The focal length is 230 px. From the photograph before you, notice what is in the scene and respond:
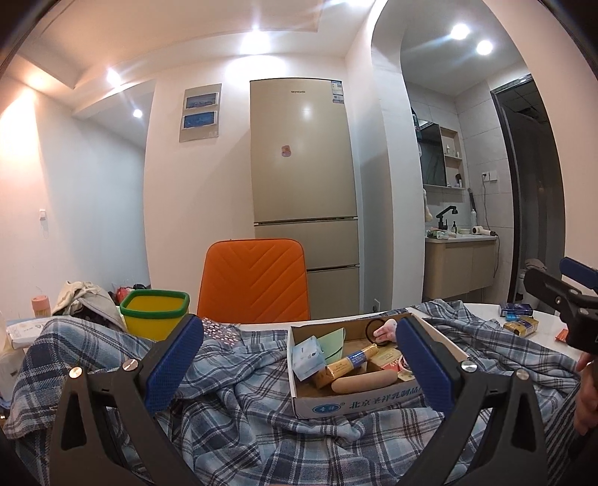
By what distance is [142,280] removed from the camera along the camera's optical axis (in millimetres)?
2862

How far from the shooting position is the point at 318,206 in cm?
110.0

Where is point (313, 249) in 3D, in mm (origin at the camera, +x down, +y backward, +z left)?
(-1, -1118, -73)

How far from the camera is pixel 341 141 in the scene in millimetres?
1080

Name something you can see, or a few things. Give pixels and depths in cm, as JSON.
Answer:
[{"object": "bathroom vanity", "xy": [460, 264], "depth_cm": 129.8}, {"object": "rumpled blue plaid cloth", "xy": [239, 404], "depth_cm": 22.3}, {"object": "orange chair", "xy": [254, 280], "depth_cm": 70.3}, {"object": "white table", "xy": [482, 308], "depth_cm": 43.2}, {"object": "tall beige refrigerator", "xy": [303, 180], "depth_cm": 107.8}]

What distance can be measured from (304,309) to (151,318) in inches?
16.82

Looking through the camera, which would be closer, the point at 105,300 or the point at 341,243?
the point at 105,300

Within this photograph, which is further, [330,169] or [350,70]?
[350,70]

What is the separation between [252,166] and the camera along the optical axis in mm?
1043

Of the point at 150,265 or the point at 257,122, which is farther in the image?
the point at 150,265

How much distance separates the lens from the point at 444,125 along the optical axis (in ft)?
5.392

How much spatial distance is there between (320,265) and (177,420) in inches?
38.99

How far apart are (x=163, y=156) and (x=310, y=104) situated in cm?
116.3

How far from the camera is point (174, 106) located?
139.1cm

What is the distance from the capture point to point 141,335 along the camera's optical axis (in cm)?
31.9

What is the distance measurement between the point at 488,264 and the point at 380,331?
167.0 centimetres

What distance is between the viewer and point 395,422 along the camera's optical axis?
0.178 metres

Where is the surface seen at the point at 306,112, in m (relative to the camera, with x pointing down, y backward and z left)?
(-0.710, -1.041, -0.045)
